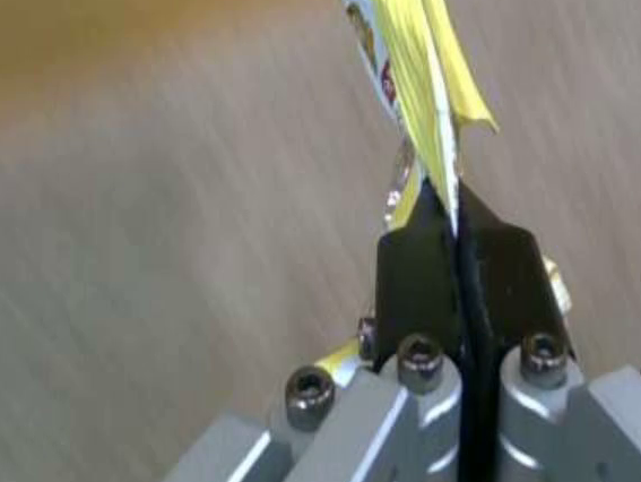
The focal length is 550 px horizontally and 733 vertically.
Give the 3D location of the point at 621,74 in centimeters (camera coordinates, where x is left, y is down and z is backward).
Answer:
(-20.8, -8.7, -35.0)

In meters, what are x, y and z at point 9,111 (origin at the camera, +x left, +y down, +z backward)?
(0.229, -0.073, -0.440)

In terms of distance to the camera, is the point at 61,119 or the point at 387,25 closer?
the point at 387,25

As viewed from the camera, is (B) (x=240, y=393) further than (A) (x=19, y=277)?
No

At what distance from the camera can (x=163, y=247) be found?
383mm

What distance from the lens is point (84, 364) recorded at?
350mm

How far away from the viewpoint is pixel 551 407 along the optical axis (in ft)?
0.285

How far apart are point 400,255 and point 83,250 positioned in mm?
332

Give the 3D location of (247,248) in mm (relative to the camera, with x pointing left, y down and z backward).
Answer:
(46, 3, -362)

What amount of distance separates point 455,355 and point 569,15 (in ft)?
1.206

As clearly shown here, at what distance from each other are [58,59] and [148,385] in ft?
0.715

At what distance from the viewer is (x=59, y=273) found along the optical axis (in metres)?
0.397

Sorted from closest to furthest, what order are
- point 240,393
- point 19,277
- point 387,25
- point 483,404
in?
1. point 483,404
2. point 387,25
3. point 240,393
4. point 19,277

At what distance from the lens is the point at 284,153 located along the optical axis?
398mm

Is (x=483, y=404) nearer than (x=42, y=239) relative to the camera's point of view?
Yes

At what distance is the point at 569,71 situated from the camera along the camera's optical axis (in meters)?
0.364

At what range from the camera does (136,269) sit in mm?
379

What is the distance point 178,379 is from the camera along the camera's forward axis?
0.325 m

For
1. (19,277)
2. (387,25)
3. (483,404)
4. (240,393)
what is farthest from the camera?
(19,277)

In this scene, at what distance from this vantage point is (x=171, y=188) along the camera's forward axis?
410 millimetres

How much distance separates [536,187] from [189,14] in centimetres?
27.9

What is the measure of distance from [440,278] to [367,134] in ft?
0.913

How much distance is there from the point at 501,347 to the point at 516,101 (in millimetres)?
296
